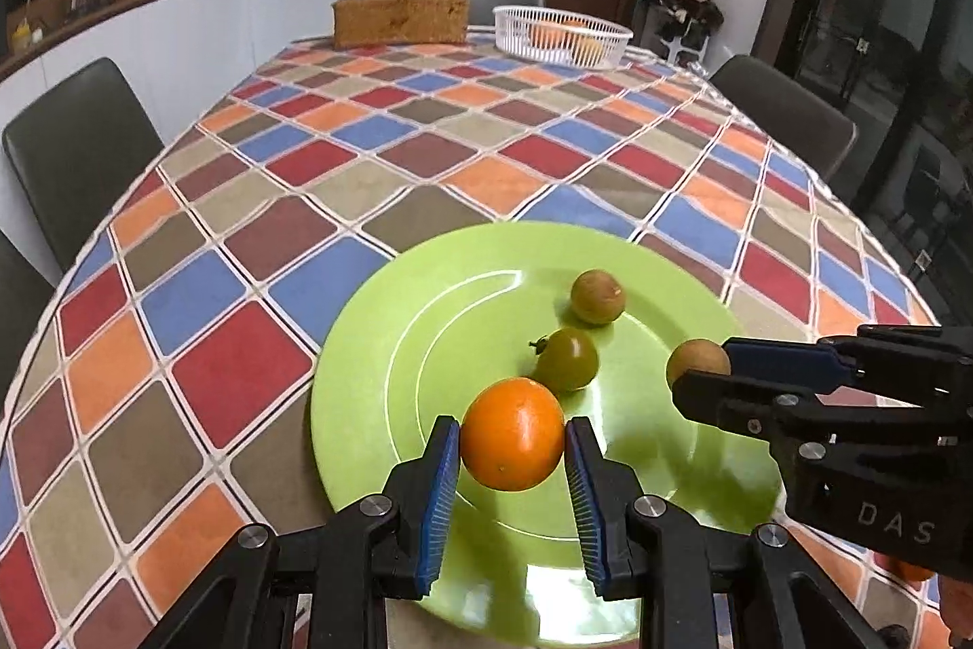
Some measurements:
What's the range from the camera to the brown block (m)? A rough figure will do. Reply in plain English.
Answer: The brown block lies at roughly 0.59 metres from the camera.
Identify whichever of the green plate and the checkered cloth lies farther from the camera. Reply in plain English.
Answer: Comparing the checkered cloth and the green plate, the more distant object is the checkered cloth.
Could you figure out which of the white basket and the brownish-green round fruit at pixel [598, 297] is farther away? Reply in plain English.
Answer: In this photo, of the white basket and the brownish-green round fruit at pixel [598, 297], the more distant one is the white basket.
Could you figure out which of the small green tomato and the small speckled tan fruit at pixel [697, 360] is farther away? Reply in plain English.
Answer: Comparing the small speckled tan fruit at pixel [697, 360] and the small green tomato, the more distant object is the small green tomato.
